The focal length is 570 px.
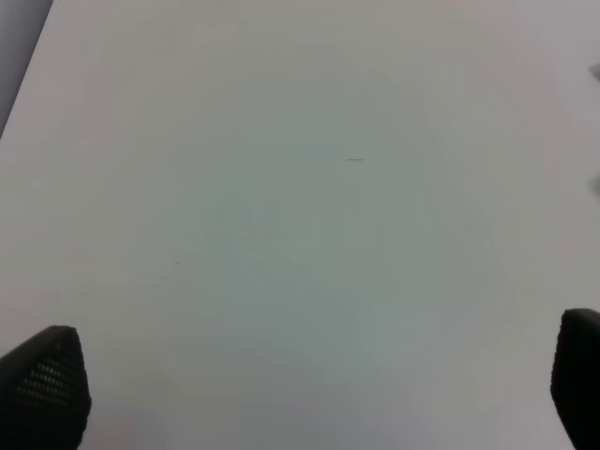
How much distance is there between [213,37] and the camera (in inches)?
21.15

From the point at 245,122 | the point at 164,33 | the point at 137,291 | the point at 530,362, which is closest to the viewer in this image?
the point at 530,362

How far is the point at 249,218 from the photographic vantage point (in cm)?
42.8

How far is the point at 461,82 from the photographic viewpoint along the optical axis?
1.627 feet

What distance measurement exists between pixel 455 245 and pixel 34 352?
34.5cm

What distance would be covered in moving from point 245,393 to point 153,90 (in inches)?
11.08

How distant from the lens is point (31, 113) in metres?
0.490

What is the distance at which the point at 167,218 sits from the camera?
1.410 feet

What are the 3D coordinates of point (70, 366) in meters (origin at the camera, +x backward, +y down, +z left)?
(-0.114, 0.028, 0.046)

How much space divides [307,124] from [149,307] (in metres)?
0.197

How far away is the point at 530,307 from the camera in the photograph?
383 millimetres

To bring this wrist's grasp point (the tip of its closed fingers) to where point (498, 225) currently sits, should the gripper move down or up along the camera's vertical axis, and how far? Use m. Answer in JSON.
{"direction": "up", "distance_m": 0.029}

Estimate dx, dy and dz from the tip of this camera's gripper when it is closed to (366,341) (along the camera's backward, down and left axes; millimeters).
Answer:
(-254, 47, -38)

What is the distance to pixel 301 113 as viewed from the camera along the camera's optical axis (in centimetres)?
48.3

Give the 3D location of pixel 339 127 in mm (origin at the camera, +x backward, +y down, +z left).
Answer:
(-474, -82, -31)

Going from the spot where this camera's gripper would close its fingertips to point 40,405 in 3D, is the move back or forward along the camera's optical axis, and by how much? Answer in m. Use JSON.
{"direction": "back", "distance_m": 0.018}

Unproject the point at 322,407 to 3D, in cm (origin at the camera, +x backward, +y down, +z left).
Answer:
(-35.2, 11.1, -1.2)

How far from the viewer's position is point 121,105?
49.3cm

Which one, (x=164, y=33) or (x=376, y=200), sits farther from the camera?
(x=164, y=33)

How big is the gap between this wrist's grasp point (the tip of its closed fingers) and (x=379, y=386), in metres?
0.252

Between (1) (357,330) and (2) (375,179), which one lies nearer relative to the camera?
(1) (357,330)

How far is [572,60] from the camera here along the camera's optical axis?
50.6 cm

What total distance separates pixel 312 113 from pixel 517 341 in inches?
9.47

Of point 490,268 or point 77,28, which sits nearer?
point 490,268

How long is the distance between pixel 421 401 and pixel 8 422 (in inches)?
11.64

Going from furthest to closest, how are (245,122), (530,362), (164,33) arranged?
(164,33)
(245,122)
(530,362)

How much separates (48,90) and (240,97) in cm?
16.9
